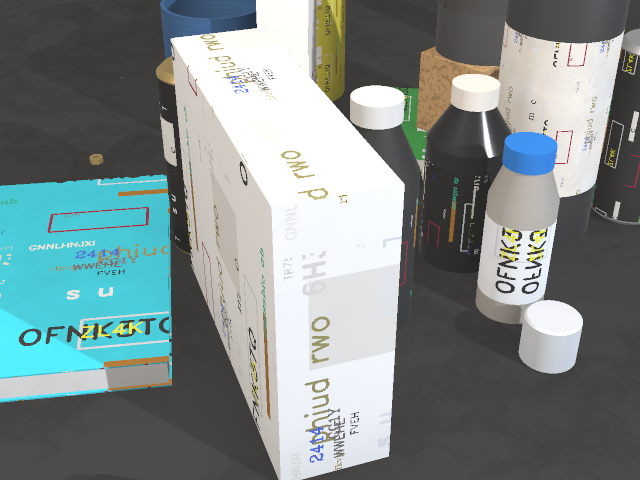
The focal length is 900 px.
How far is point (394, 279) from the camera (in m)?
0.41
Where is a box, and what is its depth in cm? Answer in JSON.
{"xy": [291, 248], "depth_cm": 37.7}
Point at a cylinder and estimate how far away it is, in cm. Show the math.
Pixel: (550, 336)
Edges: (544, 372), (556, 301)
Span in the image = sqrt((556 - 544)^2 + (372 - 301)^2) = 72 px
Real span ≈ 4.2 cm
Depth = focal length * real span / span in the image = 900 * 4.2 / 72 = 52.5 cm
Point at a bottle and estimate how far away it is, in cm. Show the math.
Pixel: (461, 174)
Edges: (437, 267), (483, 75)
Span in the image = sqrt((483 - 437)^2 + (267 - 75)^2) = 197 px
Real span ≈ 13.2 cm
Depth = focal length * real span / span in the image = 900 * 13.2 / 197 = 60.3 cm
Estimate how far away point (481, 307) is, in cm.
57.0
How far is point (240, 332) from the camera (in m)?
0.48
